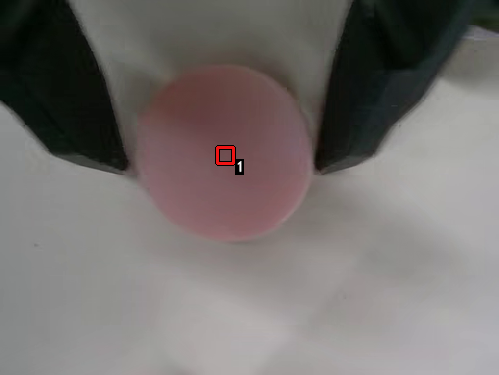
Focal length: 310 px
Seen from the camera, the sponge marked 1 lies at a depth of three inches.
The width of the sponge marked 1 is two inches.
